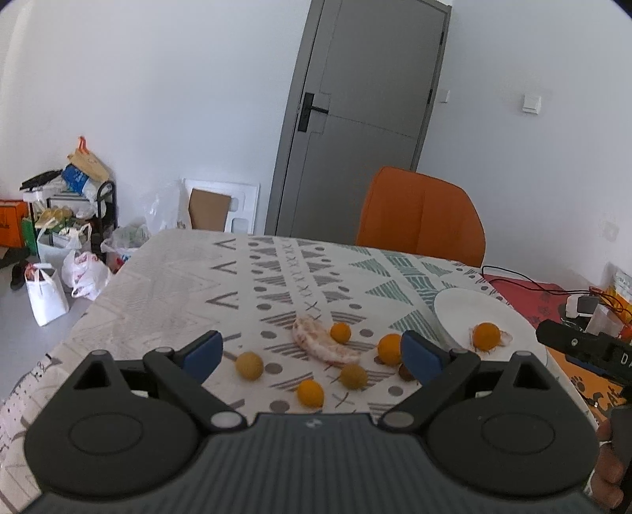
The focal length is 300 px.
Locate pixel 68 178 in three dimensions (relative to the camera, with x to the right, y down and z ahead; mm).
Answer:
(-1383, -483, 1170)

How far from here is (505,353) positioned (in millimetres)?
359

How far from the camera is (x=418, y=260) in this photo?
0.607 m

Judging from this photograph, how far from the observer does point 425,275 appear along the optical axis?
1.743ft

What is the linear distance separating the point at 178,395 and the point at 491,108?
1.543 m

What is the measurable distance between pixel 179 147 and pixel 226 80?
46.4cm

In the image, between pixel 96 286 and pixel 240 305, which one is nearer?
pixel 240 305

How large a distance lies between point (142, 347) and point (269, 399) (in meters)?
0.139

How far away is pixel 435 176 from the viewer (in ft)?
5.085

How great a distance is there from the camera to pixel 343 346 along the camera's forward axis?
33.2 cm

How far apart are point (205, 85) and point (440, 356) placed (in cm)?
171.4

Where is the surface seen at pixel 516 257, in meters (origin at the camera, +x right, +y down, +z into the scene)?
(0.806, -0.027, 0.969)

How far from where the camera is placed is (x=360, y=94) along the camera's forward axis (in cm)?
148.1

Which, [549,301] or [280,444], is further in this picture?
[549,301]

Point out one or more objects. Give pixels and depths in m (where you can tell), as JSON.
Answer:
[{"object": "orange chair", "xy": [421, 220], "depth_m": 0.884}, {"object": "grey door", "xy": [363, 119], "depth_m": 1.556}, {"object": "cluttered rack", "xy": [59, 222]}, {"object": "white plate", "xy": [458, 312], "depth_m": 0.414}, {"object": "pale peeled fruit segment", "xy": [323, 347], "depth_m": 0.298}]

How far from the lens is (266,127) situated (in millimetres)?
1502

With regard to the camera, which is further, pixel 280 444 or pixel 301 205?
pixel 301 205

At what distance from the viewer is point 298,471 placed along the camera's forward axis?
0.044 metres
